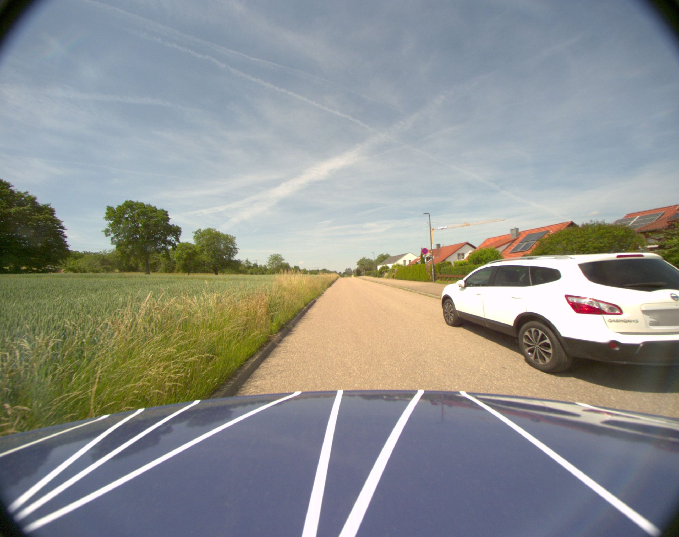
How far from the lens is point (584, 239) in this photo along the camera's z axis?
9.33 m

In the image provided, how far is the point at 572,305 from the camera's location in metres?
2.96

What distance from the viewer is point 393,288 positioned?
71.1 ft

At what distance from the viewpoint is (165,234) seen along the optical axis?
6854cm

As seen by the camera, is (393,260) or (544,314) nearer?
(544,314)

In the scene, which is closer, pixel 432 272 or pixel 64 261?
pixel 432 272

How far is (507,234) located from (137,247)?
80719 mm

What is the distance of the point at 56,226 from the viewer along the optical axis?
32411 mm

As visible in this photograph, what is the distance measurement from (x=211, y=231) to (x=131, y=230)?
18.1 meters

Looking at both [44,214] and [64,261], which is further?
[64,261]

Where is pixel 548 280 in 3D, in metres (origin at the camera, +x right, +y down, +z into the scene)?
(3.02, 0.13, 3.47)

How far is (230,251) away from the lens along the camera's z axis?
79.3m

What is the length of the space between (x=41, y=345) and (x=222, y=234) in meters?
79.0

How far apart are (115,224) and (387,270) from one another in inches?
2682

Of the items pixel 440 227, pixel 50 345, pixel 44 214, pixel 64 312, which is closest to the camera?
pixel 50 345

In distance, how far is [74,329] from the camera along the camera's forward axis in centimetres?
379

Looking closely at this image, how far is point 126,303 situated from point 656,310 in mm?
9613

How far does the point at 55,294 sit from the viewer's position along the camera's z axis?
27.9 feet

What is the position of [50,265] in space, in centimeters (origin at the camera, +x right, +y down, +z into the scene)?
(-3976, -76, 3265)

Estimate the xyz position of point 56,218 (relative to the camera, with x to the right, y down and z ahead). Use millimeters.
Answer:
(-42095, -7844, 35338)

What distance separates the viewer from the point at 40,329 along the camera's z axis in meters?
3.66

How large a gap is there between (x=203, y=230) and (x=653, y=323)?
8578 cm

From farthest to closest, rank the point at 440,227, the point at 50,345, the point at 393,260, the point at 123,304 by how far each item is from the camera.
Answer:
the point at 440,227
the point at 393,260
the point at 123,304
the point at 50,345
